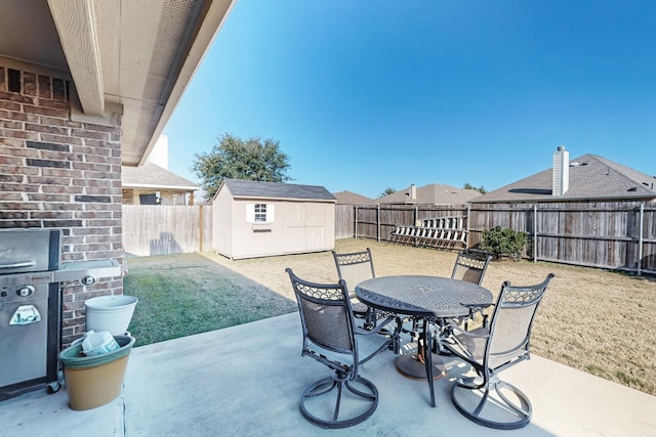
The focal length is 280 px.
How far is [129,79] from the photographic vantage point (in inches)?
98.1

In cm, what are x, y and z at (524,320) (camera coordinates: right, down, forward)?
(143, 75, 205)

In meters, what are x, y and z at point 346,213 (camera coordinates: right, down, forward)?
(1.06, -0.29, 15.74)

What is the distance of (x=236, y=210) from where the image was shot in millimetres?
9570

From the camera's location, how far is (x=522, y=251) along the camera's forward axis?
9.03 meters

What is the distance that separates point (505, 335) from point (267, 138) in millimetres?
24085

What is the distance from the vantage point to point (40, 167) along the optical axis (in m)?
2.48

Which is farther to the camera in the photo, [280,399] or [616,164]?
[616,164]

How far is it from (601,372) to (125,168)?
603 inches

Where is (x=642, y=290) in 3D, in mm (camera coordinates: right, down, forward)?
(6434, 1469, 5777)

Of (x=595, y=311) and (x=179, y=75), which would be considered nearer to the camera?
(x=179, y=75)

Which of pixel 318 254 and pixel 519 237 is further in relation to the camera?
pixel 318 254

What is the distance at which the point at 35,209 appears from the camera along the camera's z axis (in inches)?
97.0

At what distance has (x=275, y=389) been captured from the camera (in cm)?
239

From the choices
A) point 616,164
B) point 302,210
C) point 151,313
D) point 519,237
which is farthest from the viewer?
point 616,164

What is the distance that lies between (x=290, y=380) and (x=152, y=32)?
287cm

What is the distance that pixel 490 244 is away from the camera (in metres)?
9.11

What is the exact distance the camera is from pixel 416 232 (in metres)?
12.4

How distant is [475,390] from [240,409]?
1.94 m

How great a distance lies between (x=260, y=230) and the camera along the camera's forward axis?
10.1 meters

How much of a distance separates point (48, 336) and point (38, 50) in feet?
7.39

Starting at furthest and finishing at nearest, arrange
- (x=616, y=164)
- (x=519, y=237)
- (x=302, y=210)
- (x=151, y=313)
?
(x=616, y=164) > (x=302, y=210) > (x=519, y=237) > (x=151, y=313)

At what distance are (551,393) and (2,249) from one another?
4379 mm
